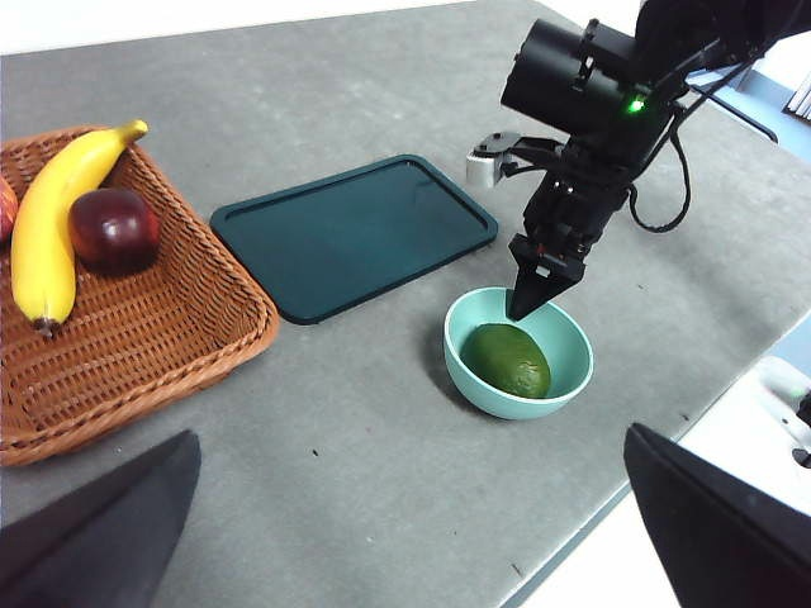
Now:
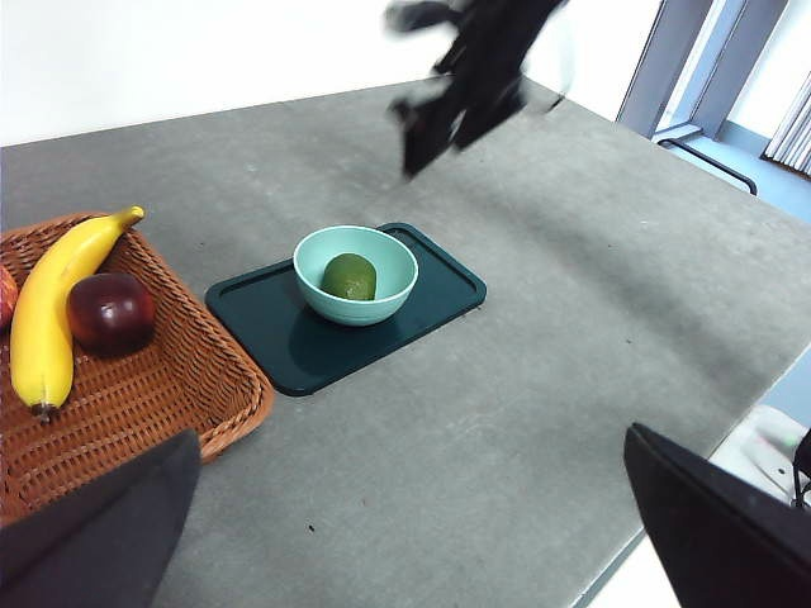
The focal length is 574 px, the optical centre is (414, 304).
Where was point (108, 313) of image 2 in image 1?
[111, 230]
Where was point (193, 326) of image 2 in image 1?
[198, 247]
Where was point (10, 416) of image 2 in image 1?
[12, 330]
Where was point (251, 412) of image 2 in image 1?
[257, 336]
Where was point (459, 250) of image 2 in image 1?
[472, 186]
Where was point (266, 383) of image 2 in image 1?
[272, 308]
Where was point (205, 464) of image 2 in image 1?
[210, 386]
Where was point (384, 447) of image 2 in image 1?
[389, 379]
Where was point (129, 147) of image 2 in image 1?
[132, 62]
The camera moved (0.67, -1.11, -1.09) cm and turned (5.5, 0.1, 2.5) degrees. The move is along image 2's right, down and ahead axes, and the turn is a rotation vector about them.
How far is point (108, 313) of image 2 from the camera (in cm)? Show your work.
Same point in image 1: (111, 230)
Lens distortion: small
Corrected for the turn = (111, 230) rotated by (-5.5, -0.1, -2.5) degrees = (110, 299)
Shift in y = 299 - 313 = -14 px
Pixels from centre = 299 - 304 = -5 px
Depth = (focal length × move down - pixels from centre × move ahead) / shift = (574 × (-1.11) - (-5) × (-1.09)) / (-14) = (-637.14 - 5.45) / (-14) = -642.59 / (-14) = 45.9 cm
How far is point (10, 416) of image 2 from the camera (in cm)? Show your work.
Same point in image 1: (12, 330)
Lens distortion: small
Corrected for the turn = (12, 330) rotated by (-5.5, -0.1, -2.5) degrees = (9, 404)
Shift in y = 404 - 416 = -12 px
Pixels from centre = 404 - 304 = 100 px
Depth = (focal length × move down - pixels from centre × move ahead) / shift = (574 × (-1.11) - 100 × (-1.09)) / (-12) = (-637.14 - (-109)) / (-12) = -528.14 / (-12) = 44.0 cm
